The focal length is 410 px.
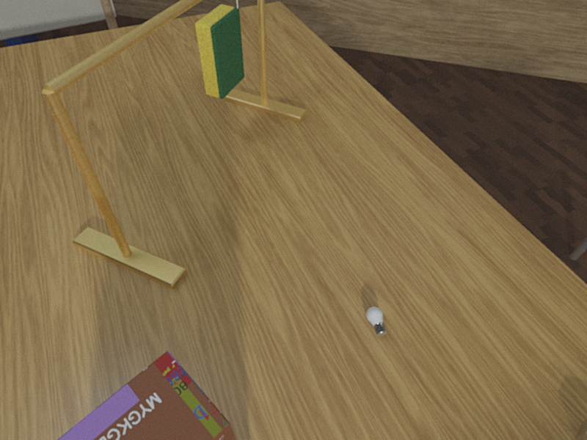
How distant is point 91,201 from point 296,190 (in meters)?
0.306

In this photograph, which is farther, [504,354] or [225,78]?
[225,78]

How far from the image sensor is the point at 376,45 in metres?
2.586

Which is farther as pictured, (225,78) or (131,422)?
(225,78)

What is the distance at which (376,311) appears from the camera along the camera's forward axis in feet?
1.573

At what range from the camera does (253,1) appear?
2.579 meters

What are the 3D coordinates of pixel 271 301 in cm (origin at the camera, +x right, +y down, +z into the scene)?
(-2.8, 10.0, 50.7)

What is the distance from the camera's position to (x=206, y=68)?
23.22 inches

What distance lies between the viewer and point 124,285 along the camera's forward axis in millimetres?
516

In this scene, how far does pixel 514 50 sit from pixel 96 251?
8.666 ft

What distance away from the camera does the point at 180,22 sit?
3.287ft

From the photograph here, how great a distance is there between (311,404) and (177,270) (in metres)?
0.229

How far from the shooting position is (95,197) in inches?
17.52

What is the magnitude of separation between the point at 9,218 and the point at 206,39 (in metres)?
0.375

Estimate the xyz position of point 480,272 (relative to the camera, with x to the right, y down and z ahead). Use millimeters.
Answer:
(248, 69, 542)

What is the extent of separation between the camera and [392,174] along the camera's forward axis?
2.175 feet

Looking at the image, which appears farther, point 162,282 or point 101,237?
point 101,237
